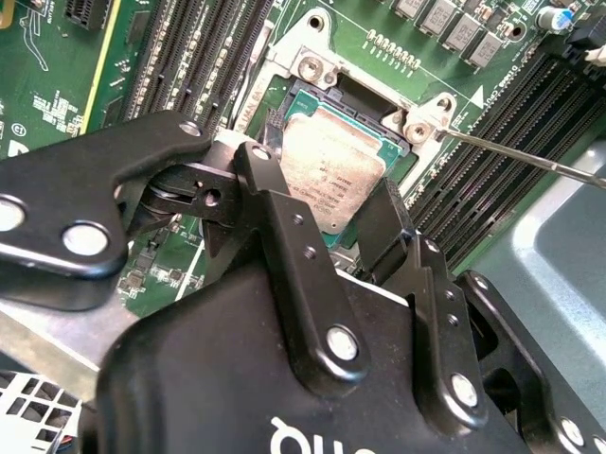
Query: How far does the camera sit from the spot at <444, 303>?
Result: 0.096 meters
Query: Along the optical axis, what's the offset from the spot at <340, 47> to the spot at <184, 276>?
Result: 0.054 meters
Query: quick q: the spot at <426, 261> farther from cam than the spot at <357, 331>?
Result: Yes
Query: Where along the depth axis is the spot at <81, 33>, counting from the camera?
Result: 0.128 meters
